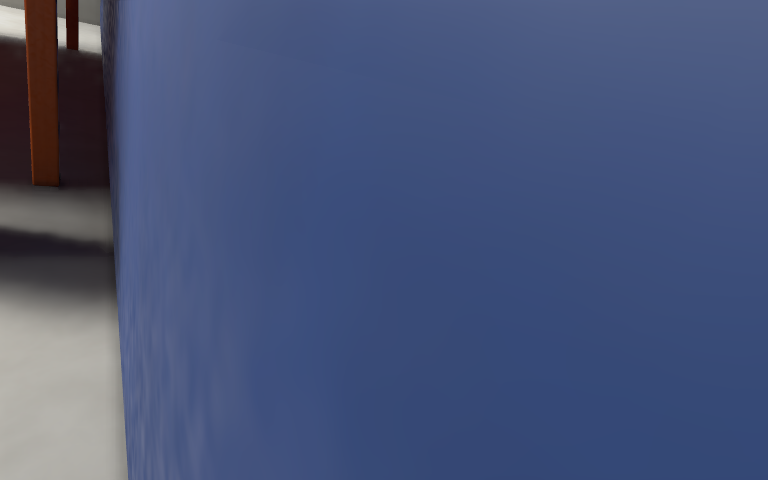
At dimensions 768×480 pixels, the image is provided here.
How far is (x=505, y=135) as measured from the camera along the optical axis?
0.100 meters

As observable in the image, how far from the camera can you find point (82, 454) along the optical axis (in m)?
1.085

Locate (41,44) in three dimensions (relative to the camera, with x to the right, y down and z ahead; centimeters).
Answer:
(-135.9, -77.5, 188.2)

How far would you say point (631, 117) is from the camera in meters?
0.077

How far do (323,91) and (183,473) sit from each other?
41.0 centimetres

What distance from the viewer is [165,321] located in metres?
0.553

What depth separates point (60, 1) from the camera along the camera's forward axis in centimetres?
603.3

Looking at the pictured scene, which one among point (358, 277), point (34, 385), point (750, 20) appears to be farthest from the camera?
point (34, 385)

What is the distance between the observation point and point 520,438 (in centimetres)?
9.6

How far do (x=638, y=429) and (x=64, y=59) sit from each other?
535.1 cm

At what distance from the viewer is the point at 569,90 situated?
87mm

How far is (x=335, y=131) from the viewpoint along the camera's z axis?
170mm

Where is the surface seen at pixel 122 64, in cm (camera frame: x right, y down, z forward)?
(-77.9, -52.3, 141.4)

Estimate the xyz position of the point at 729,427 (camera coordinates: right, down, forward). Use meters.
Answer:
(0.047, 0.026, 0.065)

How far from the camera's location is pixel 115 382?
128.5cm

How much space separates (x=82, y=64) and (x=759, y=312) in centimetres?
527.2

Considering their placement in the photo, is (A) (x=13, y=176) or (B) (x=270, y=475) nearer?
(B) (x=270, y=475)

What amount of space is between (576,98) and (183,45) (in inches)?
18.39

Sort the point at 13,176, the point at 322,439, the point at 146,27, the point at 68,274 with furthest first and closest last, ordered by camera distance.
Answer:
the point at 13,176 > the point at 68,274 > the point at 146,27 > the point at 322,439

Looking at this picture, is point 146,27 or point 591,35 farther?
point 146,27

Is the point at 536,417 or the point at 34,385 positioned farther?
the point at 34,385

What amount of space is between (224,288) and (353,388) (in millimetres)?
180

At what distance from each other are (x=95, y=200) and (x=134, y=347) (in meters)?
1.496
